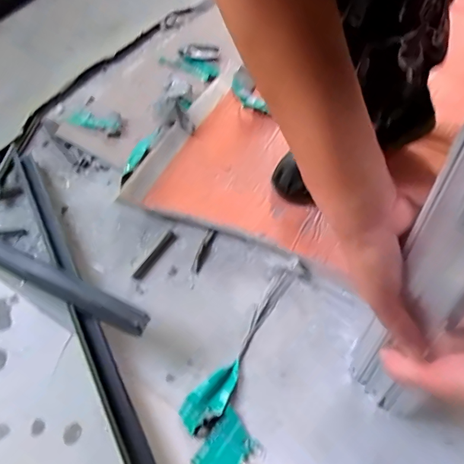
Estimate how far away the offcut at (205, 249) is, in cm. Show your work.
Edges: (214, 230), (193, 273)
Real size ≈ 6.2 cm
Apparent size = √((214 - 193)² + (273 - 230)²) = 48 px
Focal length ≈ 410 px
Depth = focal length · real size / apparent size = 410 · 6.2 / 48 = 53.0 cm
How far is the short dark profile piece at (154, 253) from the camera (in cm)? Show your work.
Edges: (173, 232), (134, 279)
Real size ≈ 8.0 cm
Apparent size = √((173 - 134)² + (279 - 232)²) = 61 px
Depth = focal length · real size / apparent size = 410 · 8.0 / 61 = 53.8 cm
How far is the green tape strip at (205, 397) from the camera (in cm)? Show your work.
Edges: (179, 416), (239, 367)
Real size ≈ 8.2 cm
Apparent size = √((239 - 179)² + (416 - 367)²) = 77 px
Depth = focal length · real size / apparent size = 410 · 8.2 / 77 = 43.7 cm
